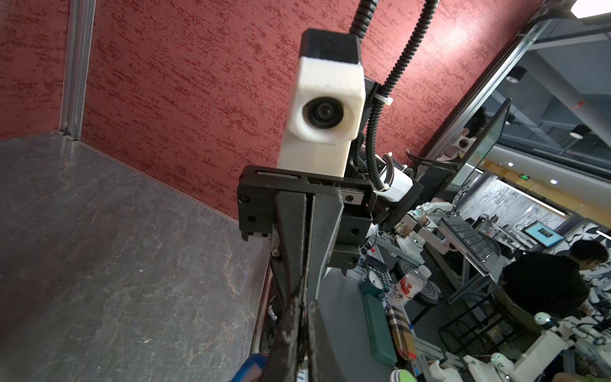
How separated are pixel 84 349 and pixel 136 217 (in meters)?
0.285

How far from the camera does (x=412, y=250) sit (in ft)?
4.222

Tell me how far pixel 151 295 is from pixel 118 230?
0.575ft

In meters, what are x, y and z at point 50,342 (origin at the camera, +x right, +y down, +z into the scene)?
(-0.375, 0.211, 0.318)

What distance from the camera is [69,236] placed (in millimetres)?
435

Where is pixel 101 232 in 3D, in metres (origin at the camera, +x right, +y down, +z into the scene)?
(-0.445, 0.089, 0.473)

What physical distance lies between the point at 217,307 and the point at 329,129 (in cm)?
51.1

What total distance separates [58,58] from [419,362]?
1.303m

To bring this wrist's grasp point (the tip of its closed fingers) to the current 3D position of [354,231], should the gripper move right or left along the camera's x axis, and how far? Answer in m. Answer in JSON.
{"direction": "right", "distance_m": 0.042}

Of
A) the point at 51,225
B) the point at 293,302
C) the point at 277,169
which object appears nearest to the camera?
the point at 293,302

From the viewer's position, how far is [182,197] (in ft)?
2.261

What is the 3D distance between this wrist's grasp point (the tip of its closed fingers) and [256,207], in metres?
0.080

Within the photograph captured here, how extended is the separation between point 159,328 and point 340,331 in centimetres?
45.3

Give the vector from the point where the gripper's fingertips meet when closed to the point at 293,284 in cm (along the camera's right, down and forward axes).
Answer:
(-0.4, -0.6, 1.5)

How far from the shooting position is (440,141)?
2.167 feet

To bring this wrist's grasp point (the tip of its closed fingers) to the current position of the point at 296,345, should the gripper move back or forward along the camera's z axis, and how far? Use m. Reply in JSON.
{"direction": "back", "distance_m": 0.022}

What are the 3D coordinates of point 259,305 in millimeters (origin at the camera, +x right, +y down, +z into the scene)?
(-111, 272, 543)

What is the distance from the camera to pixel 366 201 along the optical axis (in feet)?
0.540

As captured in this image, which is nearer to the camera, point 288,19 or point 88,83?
point 288,19

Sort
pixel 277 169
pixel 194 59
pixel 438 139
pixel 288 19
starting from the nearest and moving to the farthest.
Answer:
1. pixel 277 169
2. pixel 288 19
3. pixel 194 59
4. pixel 438 139

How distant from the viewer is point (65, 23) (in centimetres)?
54.3

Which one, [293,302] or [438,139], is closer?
[293,302]

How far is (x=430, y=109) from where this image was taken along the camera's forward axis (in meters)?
0.651

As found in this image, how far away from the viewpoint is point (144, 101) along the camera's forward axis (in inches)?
25.62

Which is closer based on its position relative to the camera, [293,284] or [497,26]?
[293,284]

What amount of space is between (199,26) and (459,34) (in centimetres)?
69.2

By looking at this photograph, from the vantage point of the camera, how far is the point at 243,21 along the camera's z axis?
0.565 metres
